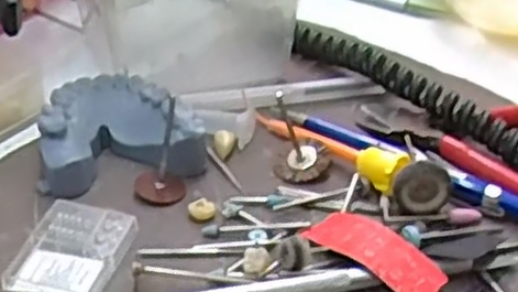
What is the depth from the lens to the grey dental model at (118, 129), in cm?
35.3
